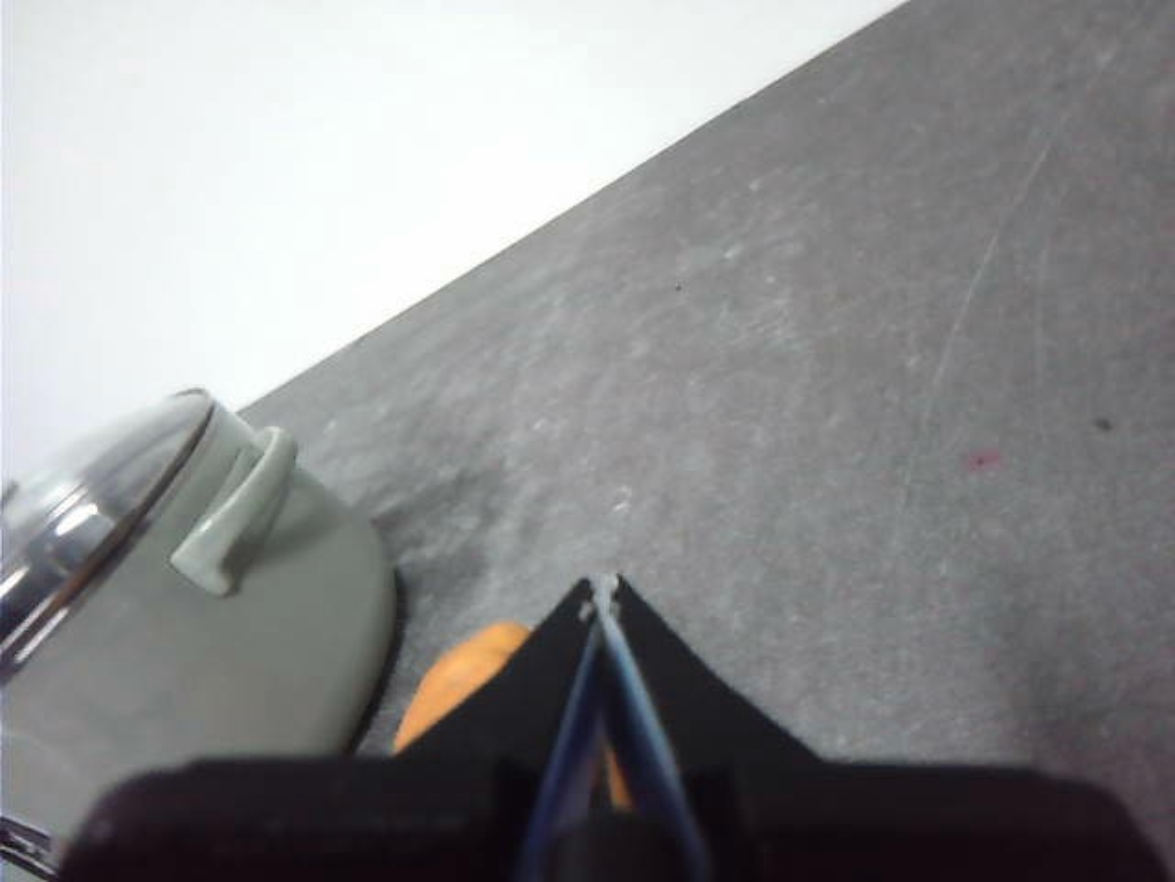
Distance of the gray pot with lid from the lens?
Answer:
30.6cm.
